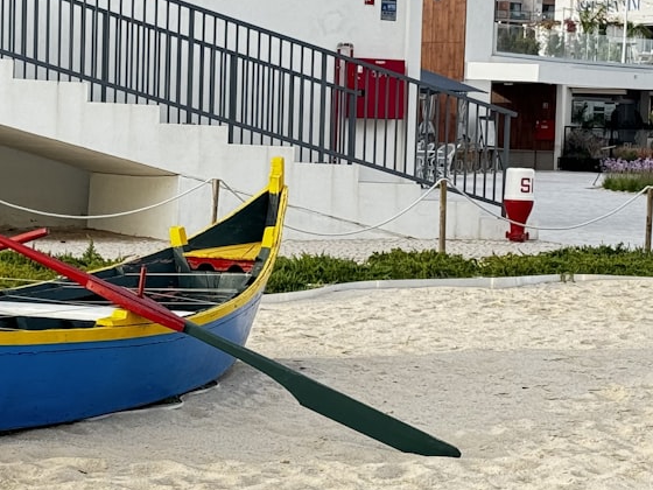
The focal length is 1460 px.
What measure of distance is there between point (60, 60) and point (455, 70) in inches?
1262

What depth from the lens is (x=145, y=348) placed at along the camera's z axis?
769 centimetres

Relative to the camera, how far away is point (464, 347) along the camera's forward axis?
1065cm

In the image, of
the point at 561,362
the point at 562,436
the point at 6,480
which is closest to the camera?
the point at 6,480

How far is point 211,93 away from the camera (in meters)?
16.8

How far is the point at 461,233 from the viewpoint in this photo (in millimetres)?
18041

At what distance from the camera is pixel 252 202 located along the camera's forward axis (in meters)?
10.3

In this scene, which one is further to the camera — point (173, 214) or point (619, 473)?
point (173, 214)

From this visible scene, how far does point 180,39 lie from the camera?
16431mm

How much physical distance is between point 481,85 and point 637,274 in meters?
35.0

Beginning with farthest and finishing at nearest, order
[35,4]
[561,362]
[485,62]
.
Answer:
[485,62]
[35,4]
[561,362]

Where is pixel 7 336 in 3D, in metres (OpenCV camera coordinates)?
(-1.52, 0.44, 6.91)

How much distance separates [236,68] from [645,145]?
1496 inches

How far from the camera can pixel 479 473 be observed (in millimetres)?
7031

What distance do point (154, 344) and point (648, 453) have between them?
8.66ft

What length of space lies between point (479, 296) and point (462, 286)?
552mm

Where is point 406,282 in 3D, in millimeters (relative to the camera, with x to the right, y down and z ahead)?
(734, 349, 13445)

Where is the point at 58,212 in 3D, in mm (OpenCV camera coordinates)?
(-3534, -424, 19127)

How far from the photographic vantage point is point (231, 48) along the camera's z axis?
18438mm

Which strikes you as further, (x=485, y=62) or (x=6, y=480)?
(x=485, y=62)

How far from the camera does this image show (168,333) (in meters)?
7.81

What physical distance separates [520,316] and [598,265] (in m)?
2.85
